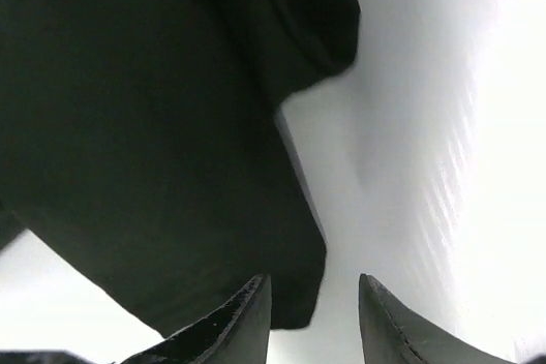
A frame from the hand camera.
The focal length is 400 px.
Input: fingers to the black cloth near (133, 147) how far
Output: approximately 9.2 cm
